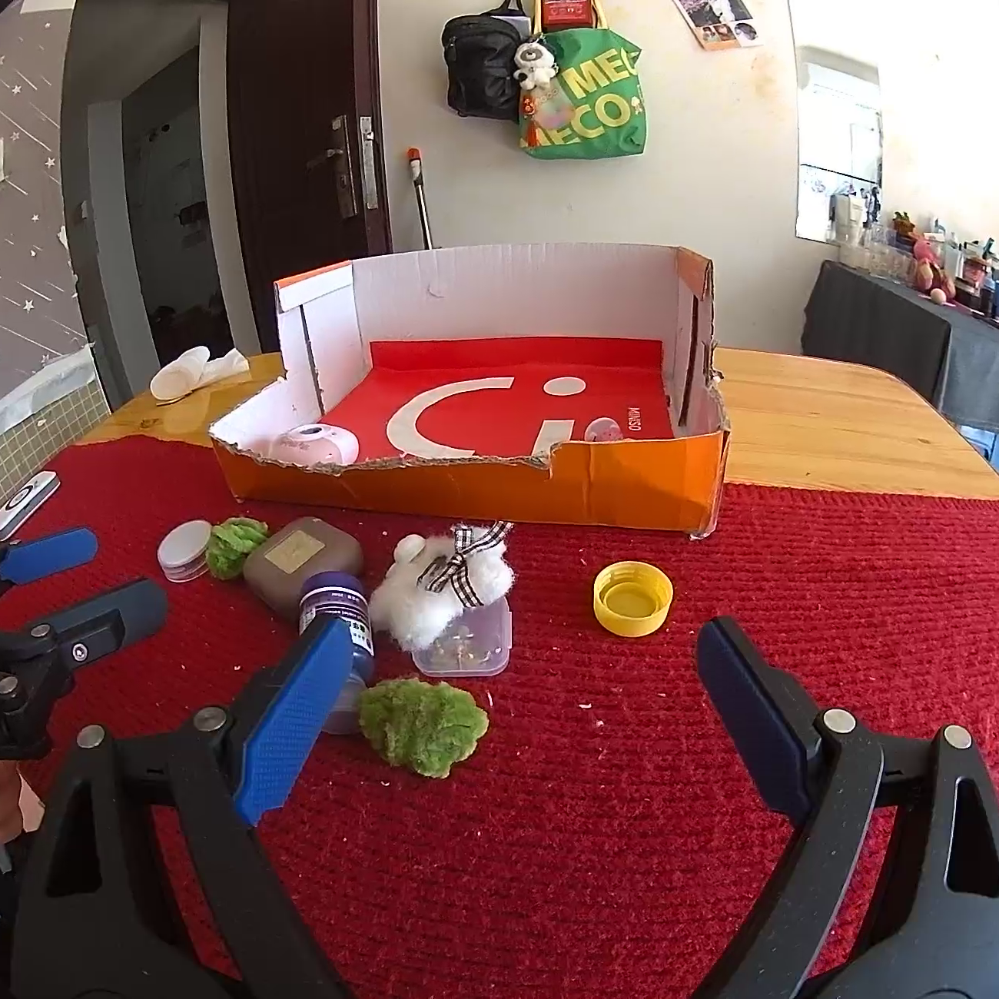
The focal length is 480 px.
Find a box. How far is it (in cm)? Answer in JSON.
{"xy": [484, 376], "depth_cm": 37.9}
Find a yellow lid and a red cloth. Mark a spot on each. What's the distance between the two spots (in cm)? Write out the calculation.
Yellow lid: at (633, 595), depth ≈ 18.2 cm
Red cloth: at (603, 841), depth ≈ 10.5 cm
Offset across the image ≈ 6.1 cm
Depth offset = 18.2 − 10.5 = 7.7 cm
Distance = √(offset across the image² + depth offset²) = √(6.1² + 7.7²) = 9.8 cm
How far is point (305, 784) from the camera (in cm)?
12.0
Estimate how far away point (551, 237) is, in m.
1.232
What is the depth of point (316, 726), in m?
0.084
